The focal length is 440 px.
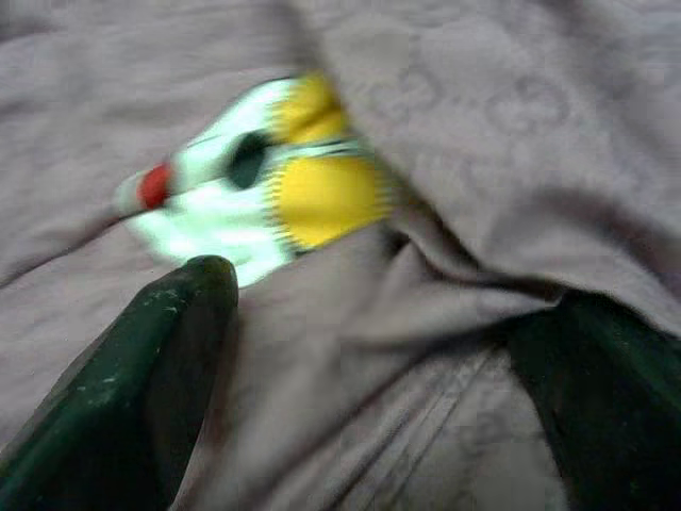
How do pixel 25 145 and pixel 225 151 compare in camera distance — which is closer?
pixel 225 151

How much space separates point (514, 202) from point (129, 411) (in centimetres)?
6.8

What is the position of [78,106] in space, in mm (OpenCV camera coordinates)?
(-108, -60, 175)

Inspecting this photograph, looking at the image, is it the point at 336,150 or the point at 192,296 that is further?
the point at 336,150

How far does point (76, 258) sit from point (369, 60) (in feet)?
0.367

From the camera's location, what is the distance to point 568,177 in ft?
0.249

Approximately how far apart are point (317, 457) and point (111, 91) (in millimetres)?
165

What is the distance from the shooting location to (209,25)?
0.190 meters

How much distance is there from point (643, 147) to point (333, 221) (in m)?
0.076

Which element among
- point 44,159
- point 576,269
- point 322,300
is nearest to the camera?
point 576,269

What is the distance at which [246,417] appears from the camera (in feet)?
0.291

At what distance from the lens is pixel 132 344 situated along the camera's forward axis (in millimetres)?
63

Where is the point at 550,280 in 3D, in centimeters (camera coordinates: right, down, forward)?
(3.6, 0.4, 7.5)

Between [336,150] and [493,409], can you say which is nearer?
[493,409]

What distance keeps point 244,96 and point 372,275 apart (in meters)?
0.097

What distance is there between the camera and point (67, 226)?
0.484ft

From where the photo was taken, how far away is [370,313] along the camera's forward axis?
3.63 inches

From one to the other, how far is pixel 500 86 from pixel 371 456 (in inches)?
3.16

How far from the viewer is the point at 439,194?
8.0 centimetres

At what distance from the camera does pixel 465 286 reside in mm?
84

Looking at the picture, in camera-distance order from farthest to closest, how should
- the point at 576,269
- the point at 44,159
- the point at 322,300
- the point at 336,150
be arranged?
the point at 44,159
the point at 336,150
the point at 322,300
the point at 576,269

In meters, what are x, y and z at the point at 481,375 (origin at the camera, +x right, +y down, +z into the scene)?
(0.029, 0.025, 0.090)

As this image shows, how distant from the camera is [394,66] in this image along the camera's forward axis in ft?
0.312
